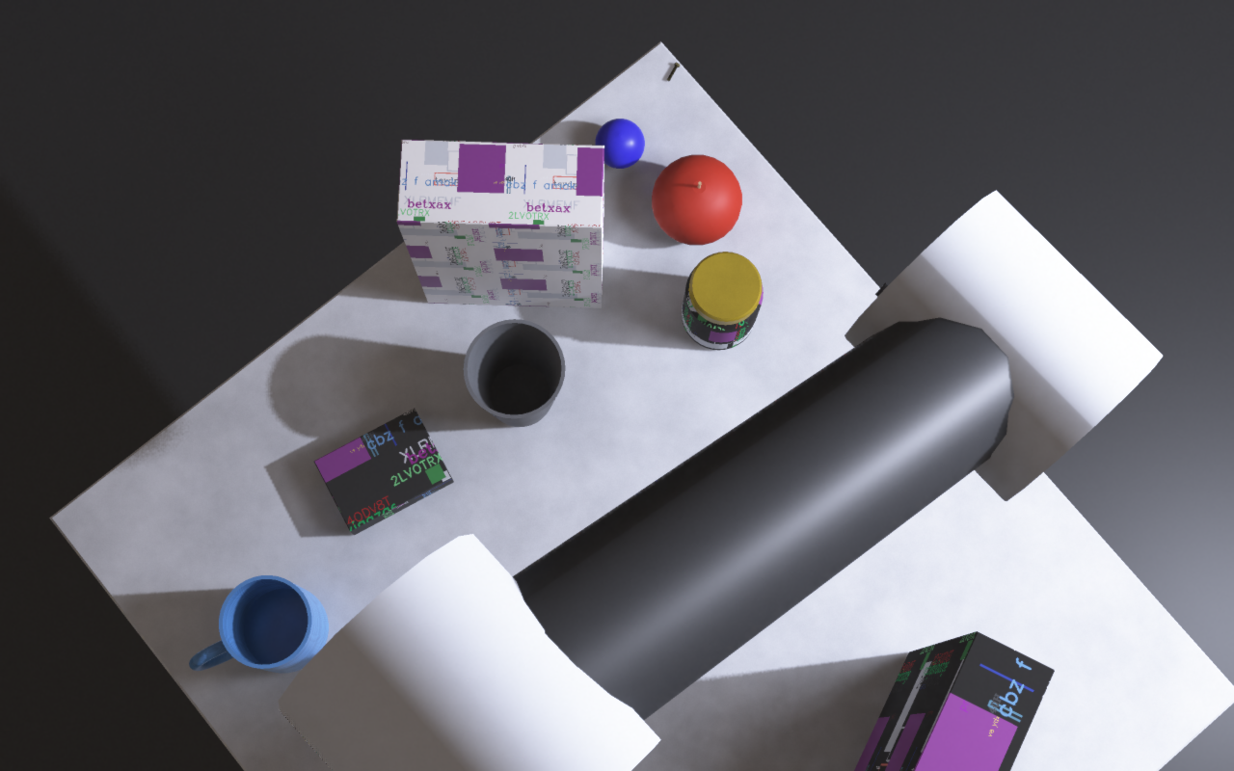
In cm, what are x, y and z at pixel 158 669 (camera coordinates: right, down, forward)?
(-56.9, 35.3, 214.8)

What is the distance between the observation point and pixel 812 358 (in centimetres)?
146.8

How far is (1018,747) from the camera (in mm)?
1145

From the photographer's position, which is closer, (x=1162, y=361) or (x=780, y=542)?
(x=780, y=542)

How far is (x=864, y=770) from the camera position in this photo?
4.417 feet

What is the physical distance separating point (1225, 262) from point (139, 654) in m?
1.484

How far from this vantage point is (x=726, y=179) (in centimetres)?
143.3

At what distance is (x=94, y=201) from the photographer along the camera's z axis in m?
2.271

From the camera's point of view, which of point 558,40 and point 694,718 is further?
point 558,40

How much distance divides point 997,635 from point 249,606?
613 mm

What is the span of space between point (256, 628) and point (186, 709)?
790 mm

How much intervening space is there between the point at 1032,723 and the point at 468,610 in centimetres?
86.1

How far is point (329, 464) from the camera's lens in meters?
1.418

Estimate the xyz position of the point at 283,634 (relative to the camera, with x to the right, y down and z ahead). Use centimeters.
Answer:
(-27.2, 20.3, 141.2)

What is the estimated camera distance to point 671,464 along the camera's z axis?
1.448 metres

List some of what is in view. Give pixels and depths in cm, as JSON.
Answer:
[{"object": "mug", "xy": [267, 627], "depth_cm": 141.3}, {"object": "cup", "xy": [515, 371], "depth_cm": 145.9}]

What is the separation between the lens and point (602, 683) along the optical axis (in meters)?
0.687

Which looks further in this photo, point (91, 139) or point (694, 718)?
point (91, 139)
